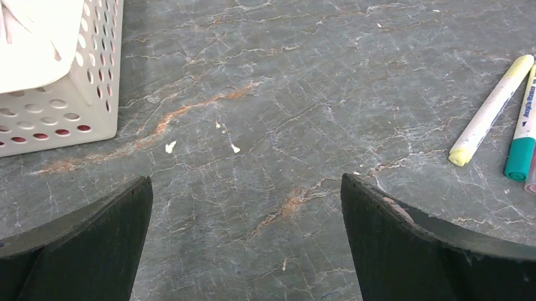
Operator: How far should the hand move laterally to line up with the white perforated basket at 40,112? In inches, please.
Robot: 4.9 inches left
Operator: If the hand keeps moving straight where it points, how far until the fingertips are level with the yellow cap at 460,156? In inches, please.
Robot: about 1.9 inches
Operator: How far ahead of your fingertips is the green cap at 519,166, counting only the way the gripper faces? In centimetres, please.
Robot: about 3.9 centimetres
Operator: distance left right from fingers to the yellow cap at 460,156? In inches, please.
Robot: 5.6 inches right
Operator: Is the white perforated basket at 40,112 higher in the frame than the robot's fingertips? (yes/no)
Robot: yes
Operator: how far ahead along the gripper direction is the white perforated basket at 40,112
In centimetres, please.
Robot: about 5.7 centimetres
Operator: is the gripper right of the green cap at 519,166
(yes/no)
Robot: no
